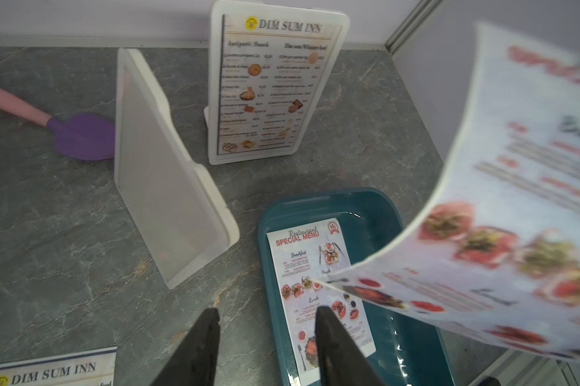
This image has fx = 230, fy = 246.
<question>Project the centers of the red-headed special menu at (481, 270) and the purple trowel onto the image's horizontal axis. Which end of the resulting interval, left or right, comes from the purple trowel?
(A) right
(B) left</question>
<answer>(B)</answer>
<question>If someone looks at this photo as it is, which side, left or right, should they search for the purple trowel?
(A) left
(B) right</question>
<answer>(A)</answer>
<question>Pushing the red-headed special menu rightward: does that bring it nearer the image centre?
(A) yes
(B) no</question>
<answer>(B)</answer>
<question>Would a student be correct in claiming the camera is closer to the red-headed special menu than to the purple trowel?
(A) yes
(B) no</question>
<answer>(A)</answer>
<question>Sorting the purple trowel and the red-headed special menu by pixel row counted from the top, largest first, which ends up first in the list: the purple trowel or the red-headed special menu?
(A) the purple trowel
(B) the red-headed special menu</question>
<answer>(B)</answer>
